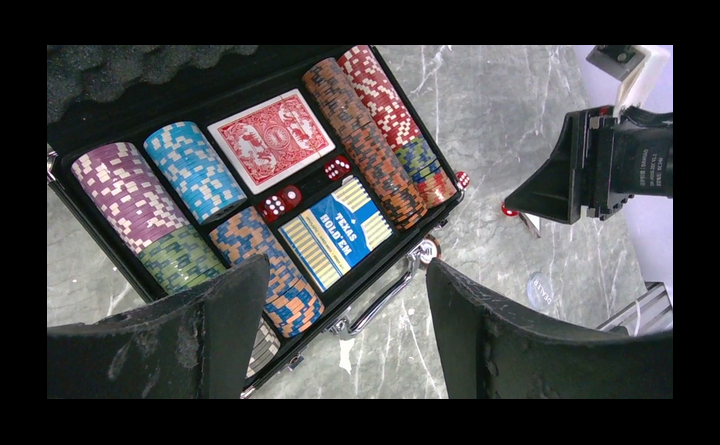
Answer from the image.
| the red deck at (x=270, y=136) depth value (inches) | 10.7 |
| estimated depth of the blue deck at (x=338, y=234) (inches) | 11.1 |
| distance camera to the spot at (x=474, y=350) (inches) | 3.4 |
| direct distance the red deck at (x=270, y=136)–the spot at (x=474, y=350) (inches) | 9.5 |
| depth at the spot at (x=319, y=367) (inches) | 11.2 |
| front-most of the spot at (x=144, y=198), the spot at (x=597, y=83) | spot at (x=144, y=198) |
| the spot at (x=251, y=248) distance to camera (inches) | 9.0 |
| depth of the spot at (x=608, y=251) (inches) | 21.2 |
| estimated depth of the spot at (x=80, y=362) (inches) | 2.0 |
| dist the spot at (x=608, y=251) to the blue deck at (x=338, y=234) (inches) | 20.3 |
